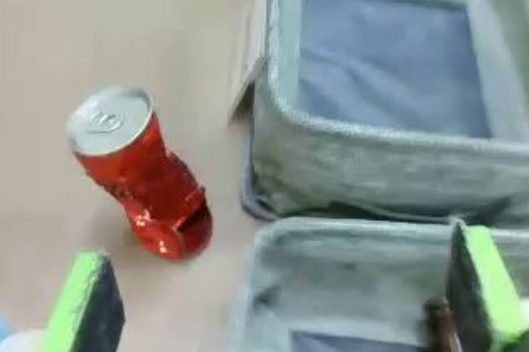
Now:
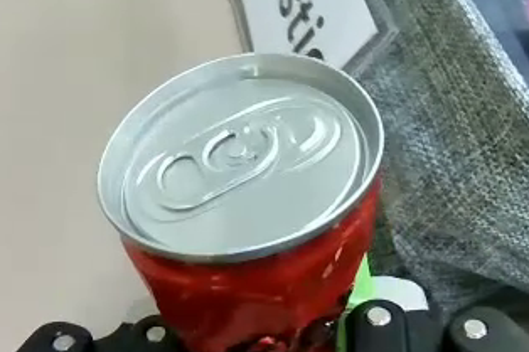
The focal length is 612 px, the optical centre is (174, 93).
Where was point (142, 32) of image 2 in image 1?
[177, 50]
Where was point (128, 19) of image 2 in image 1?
[172, 42]
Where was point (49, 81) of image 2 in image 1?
[120, 71]
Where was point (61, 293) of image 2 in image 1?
hidden
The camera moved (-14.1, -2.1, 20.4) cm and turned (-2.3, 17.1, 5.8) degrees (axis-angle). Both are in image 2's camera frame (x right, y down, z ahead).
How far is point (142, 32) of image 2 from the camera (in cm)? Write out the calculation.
Match in image 1: (177, 50)
Lens distortion: small
Without the rotation = (177, 50) rotated by (2.3, -17.1, -5.8) degrees = (-17, 32)
Disparity in x = -17 − 142 = -159 px
Pixels from centre = -17 − 174 = -191 px
Depth = (focal length × move right − pixels from centre × move ahead) ÷ disparity = (612 × (-14.1) − (-191) × 20.4) ÷ (-159) = (-8629.2 − (-3896.4)) ÷ (-159) = -4732.8 ÷ (-159) = 29.8 cm
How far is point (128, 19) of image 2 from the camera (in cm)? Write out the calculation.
Match in image 1: (172, 42)
Lens distortion: small
Without the rotation = (172, 42) rotated by (2.3, -17.1, -5.8) degrees = (-23, 24)
Disparity in x = -23 − 128 = -151 px
Pixels from centre = -23 − 174 = -197 px
Depth = (focal length × move right − pixels from centre × move ahead) ÷ disparity = (612 × (-14.1) − (-197) × 20.4) ÷ (-151) = (-8629.2 − (-4018.8)) ÷ (-151) = -4610.4 ÷ (-151) = 30.5 cm
